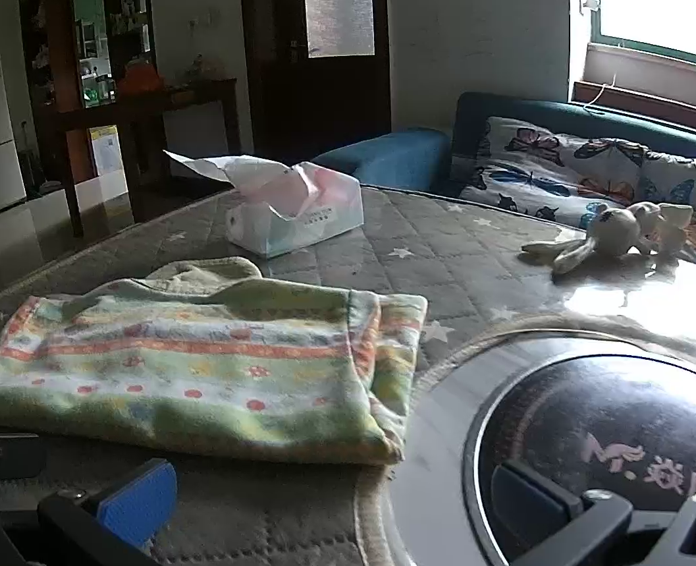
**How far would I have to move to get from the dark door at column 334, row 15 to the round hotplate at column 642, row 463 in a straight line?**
about 272.5 cm

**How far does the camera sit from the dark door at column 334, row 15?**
about 242.9 cm

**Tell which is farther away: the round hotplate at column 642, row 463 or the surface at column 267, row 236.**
the surface at column 267, row 236

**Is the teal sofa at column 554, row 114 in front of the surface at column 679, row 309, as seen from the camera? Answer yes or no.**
no

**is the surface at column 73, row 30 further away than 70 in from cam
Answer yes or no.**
yes

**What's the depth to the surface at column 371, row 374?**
about 27.5 cm

